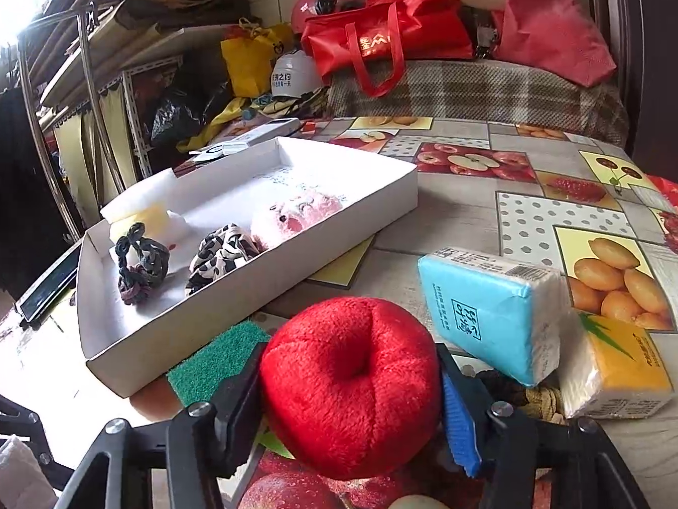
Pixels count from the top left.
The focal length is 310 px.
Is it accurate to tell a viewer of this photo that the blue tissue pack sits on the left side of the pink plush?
no
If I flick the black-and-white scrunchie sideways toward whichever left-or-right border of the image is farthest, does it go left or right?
right
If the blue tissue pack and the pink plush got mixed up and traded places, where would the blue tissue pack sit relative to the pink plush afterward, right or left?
left
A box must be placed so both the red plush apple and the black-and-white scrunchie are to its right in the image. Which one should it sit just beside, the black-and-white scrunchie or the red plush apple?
the black-and-white scrunchie
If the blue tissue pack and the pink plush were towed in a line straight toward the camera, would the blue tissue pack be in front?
yes
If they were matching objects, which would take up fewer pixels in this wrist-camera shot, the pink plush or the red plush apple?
the pink plush
